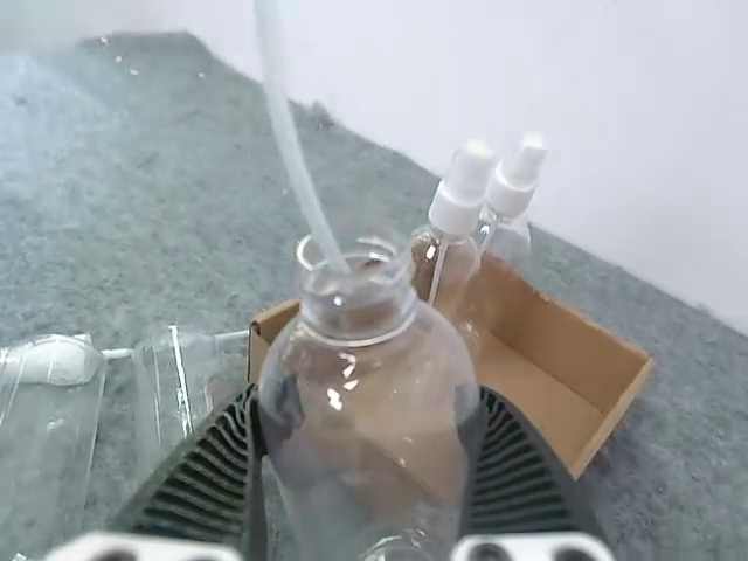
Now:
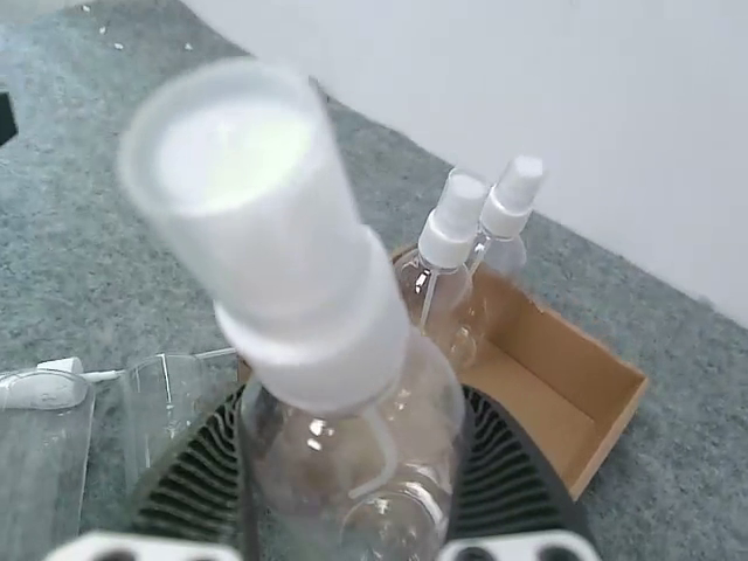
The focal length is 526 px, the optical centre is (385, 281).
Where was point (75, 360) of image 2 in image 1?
[86, 337]
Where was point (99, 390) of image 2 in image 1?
[110, 369]
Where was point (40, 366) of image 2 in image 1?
[53, 336]
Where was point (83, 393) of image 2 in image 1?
[94, 367]
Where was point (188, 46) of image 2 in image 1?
[201, 74]
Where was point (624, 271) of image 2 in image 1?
[623, 280]
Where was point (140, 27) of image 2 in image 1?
[156, 59]
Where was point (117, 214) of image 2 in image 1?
[130, 214]
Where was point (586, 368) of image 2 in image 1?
[591, 356]
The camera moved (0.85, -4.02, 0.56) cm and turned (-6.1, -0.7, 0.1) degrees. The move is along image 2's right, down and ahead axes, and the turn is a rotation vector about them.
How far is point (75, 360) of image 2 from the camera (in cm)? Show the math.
Match in image 1: (86, 337)
Lens distortion: small
Without the rotation = (86, 337) rotated by (6.1, 0.7, -0.1) degrees = (96, 281)
Parallax in y = 281 − 360 = -79 px
Pixels from centre = 281 − 281 = 0 px
Depth = (focal length × move down − pixels from centre × move ahead) / parallax = (526 × (-4.02) − 0 × 0.56) / (-79) = (-2114.52 − 0) / (-79) = -2114.52 / (-79) = 26.8 cm
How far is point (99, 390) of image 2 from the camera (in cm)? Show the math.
Match in image 1: (110, 369)
Lens distortion: small
Without the rotation = (110, 369) rotated by (6.1, 0.7, -0.1) degrees = (121, 312)
Parallax in y = 312 − 390 = -78 px
Pixels from centre = 312 − 281 = 31 px
Depth = (focal length × move down − pixels from centre × move ahead) / parallax = (526 × (-4.02) − 31 × 0.56) / (-78) = (-2114.52 − 17.36) / (-78) = -2131.88 / (-78) = 27.3 cm
